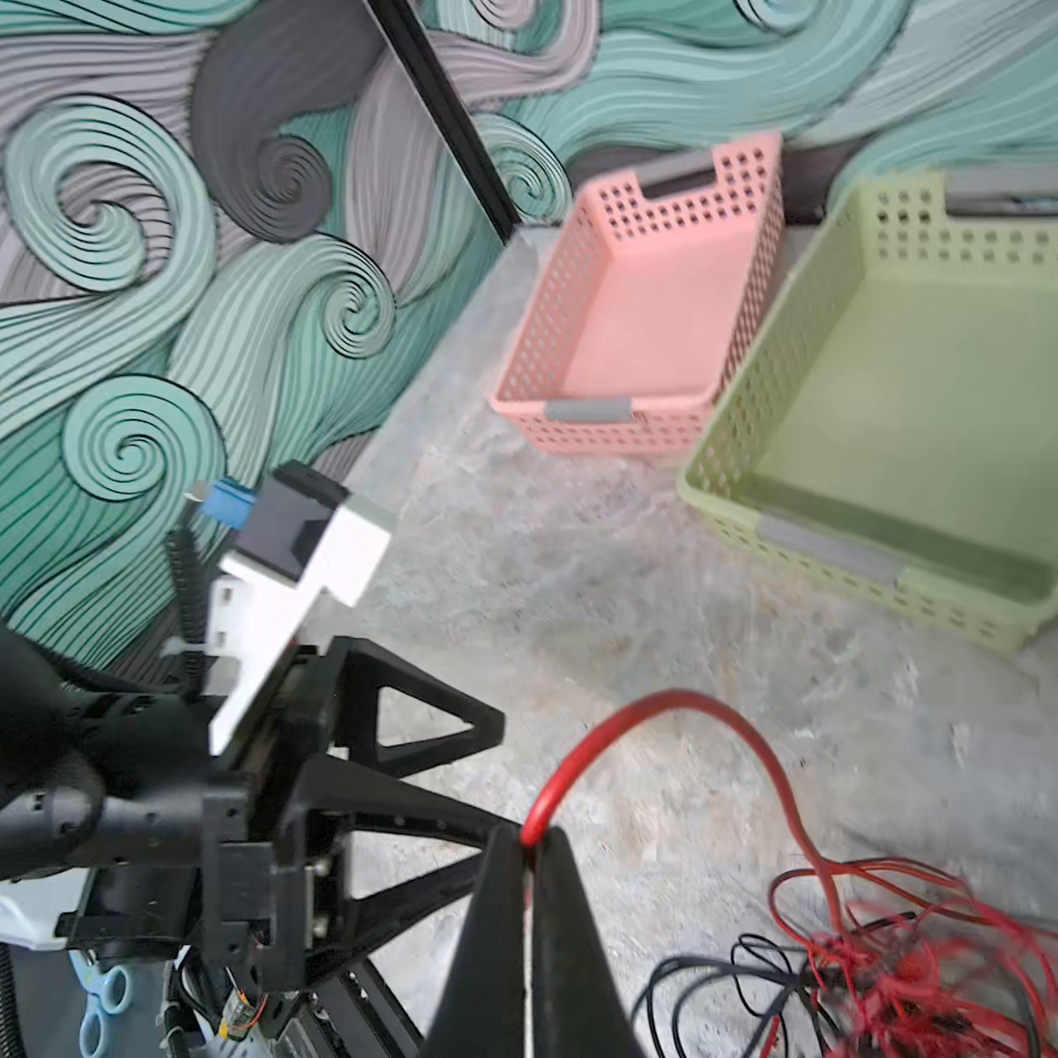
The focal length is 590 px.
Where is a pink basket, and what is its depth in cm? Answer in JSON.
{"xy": [647, 306], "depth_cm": 63.0}
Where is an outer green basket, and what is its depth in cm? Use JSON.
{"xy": [912, 457], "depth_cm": 42.2}
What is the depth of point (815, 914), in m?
0.330
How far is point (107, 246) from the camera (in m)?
0.570
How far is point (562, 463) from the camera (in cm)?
58.5
